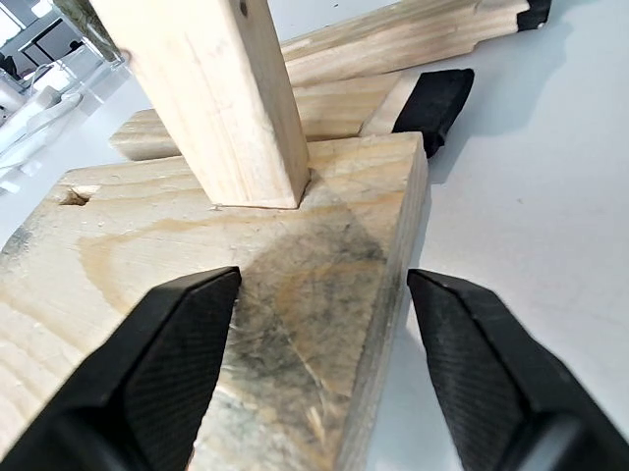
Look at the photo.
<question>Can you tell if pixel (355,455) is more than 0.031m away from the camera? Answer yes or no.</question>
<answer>yes</answer>
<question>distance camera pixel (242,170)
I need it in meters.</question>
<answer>about 0.107m</answer>
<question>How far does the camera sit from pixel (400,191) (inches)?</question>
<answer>about 3.8in</answer>
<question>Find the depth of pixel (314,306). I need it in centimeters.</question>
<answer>about 8.8cm</answer>
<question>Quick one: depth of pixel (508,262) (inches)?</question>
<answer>about 4.1in</answer>
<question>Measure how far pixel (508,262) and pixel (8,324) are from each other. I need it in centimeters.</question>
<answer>about 21.9cm</answer>
